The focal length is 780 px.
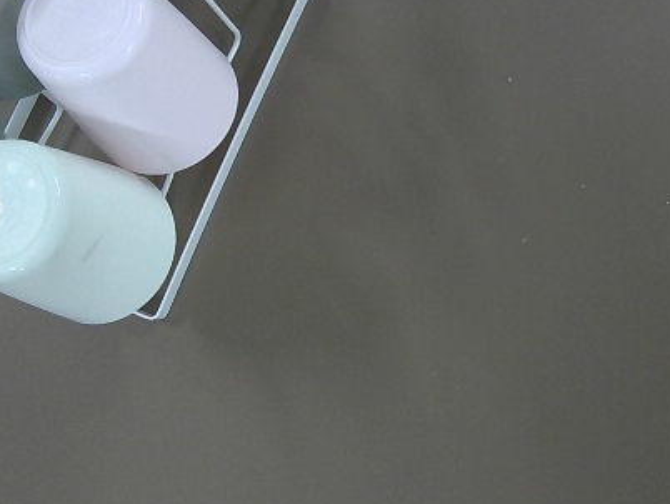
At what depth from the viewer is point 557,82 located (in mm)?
442

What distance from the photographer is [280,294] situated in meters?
0.451

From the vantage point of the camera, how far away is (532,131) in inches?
17.37

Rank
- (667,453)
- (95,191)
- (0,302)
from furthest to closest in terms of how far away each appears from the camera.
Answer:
(0,302) > (667,453) > (95,191)

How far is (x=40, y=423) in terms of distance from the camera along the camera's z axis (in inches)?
18.18

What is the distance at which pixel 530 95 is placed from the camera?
0.443 metres

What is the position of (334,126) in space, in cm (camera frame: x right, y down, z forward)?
(0.0, -7.4, 45.6)

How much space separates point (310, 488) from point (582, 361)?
167 mm

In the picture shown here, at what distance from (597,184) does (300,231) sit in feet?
0.567

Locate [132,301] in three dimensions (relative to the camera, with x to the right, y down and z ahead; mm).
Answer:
(-89, 22, 351)

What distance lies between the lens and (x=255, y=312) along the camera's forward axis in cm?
45.2

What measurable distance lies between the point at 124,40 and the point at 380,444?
25.6 cm

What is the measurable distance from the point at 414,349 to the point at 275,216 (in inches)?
4.38

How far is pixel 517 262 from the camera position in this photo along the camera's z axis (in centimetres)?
43.6

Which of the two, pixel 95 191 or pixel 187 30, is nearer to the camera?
pixel 95 191

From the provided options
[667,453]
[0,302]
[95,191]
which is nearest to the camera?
[95,191]

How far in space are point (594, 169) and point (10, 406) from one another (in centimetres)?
36.3

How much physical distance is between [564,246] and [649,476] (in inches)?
5.26

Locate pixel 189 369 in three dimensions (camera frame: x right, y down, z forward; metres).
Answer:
(-0.083, 0.067, 0.454)

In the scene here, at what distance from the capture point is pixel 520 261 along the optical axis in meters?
0.436

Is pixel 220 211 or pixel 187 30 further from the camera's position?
pixel 220 211

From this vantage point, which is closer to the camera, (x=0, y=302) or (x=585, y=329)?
(x=585, y=329)

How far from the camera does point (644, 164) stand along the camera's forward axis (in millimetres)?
432
